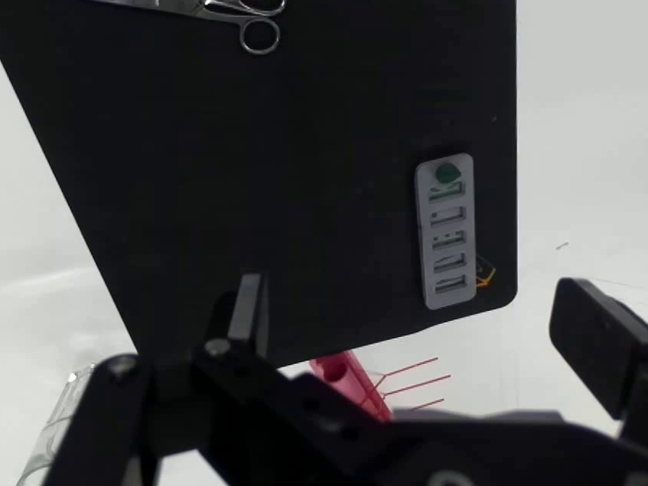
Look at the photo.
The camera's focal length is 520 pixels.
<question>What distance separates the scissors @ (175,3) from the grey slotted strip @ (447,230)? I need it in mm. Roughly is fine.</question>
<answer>288 millimeters</answer>
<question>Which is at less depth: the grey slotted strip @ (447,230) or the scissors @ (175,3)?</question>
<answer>the scissors</answer>
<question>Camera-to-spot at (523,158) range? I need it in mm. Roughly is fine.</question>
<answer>463 millimeters</answer>
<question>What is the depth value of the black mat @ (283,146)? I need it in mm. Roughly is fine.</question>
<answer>416 millimeters</answer>
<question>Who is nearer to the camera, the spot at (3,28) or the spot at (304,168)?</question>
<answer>the spot at (3,28)</answer>
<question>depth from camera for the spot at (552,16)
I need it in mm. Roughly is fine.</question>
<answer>408 millimeters</answer>
